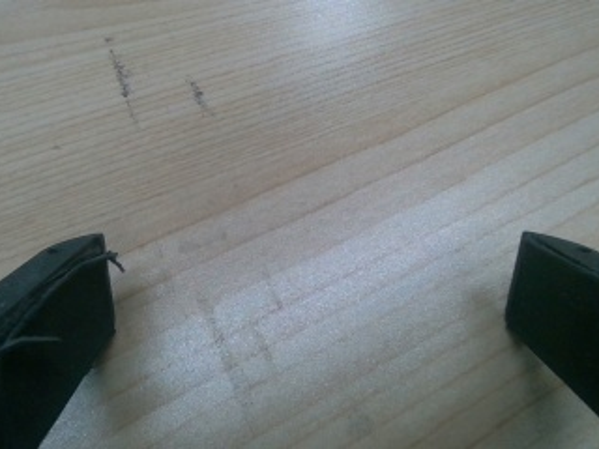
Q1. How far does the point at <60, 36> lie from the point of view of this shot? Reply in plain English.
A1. About 0.14 m.

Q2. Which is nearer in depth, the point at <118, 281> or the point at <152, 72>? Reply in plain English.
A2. I'd say the point at <118, 281>.

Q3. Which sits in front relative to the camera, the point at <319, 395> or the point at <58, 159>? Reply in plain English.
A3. the point at <319, 395>

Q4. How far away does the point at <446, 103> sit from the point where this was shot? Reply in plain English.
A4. Maybe 0.13 m.

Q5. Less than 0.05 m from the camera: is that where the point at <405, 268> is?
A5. no

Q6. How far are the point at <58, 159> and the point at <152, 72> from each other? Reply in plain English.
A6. Close to 0.04 m.

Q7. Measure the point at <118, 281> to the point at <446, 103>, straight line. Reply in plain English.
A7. Somewhere around 0.11 m.

